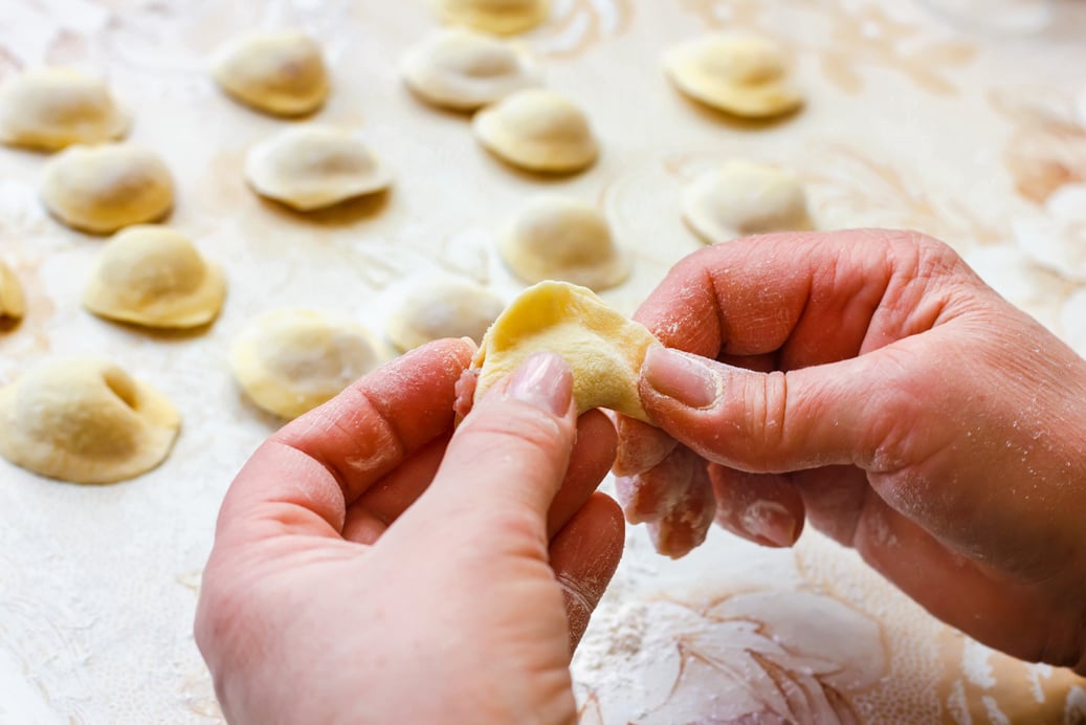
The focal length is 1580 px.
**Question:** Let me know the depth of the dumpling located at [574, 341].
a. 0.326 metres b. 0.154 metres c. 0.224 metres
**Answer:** a

